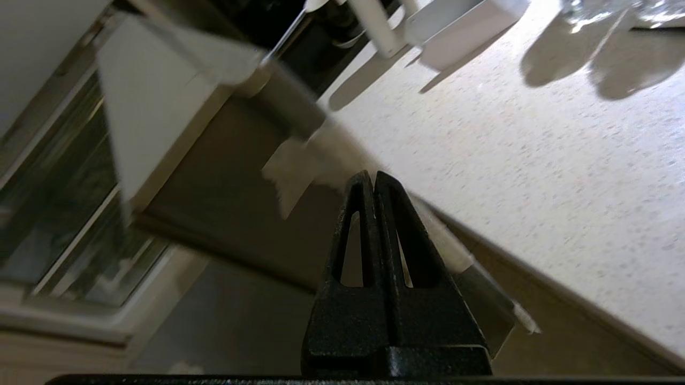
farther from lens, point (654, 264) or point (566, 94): point (566, 94)
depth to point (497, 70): 444 mm
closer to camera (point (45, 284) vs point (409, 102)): point (409, 102)
